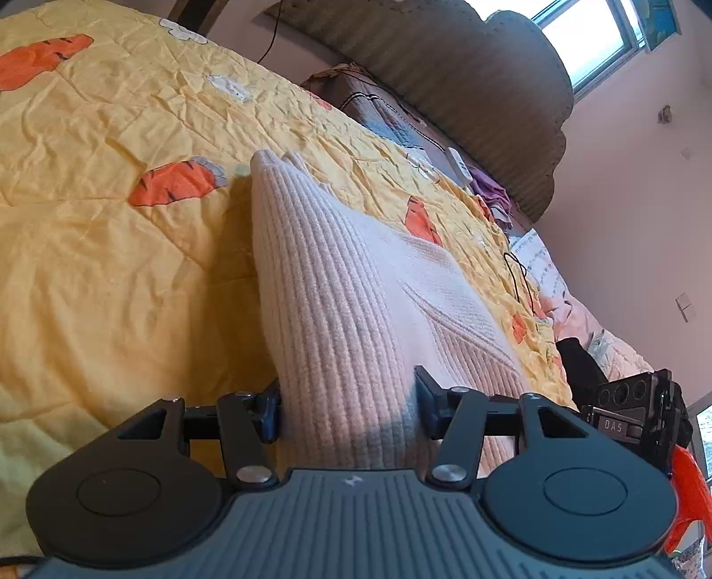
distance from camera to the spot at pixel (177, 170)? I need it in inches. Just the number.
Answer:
8.7
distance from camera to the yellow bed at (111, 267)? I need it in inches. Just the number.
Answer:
5.9
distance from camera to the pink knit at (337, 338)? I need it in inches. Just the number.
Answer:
5.0
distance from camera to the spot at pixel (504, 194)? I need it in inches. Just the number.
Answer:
43.8
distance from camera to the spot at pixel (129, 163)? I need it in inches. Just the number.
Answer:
7.5
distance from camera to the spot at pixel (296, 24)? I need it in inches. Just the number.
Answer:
34.5
